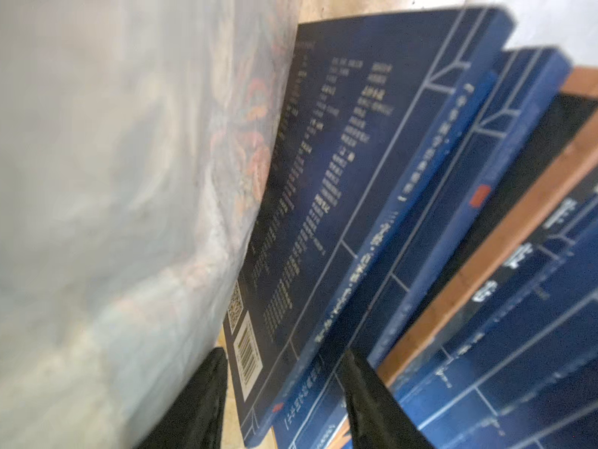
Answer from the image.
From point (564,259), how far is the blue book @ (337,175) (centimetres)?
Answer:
6.9
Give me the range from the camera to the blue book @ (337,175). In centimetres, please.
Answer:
9.0
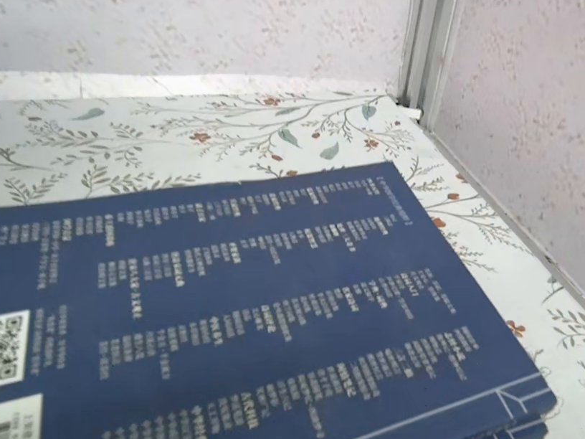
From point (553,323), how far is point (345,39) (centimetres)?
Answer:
36.8
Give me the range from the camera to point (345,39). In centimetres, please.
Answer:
52.6
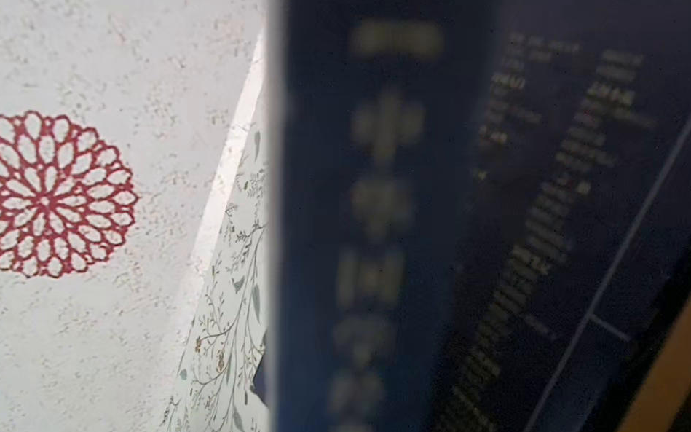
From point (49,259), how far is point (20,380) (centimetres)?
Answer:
16.1
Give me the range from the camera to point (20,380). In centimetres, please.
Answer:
54.0
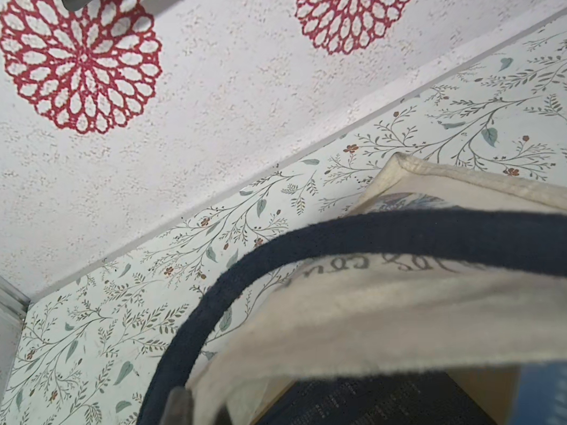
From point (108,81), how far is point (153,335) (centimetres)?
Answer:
32.8
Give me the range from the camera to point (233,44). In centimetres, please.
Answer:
48.6
